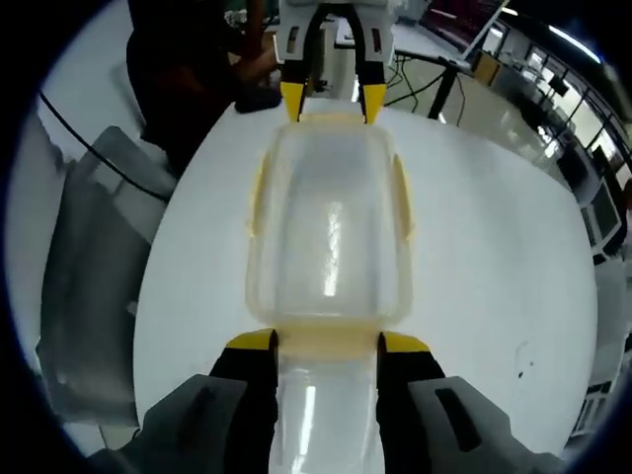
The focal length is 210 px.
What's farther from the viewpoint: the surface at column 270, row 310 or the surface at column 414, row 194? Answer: The surface at column 414, row 194 is deeper.
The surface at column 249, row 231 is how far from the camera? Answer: I'd say 9.6 in.
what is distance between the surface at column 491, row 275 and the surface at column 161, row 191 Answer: I get 20.8 in.
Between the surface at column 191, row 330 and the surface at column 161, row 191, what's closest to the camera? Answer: That would be the surface at column 191, row 330.
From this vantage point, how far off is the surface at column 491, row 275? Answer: The surface at column 491, row 275 sits about 8.9 in away.
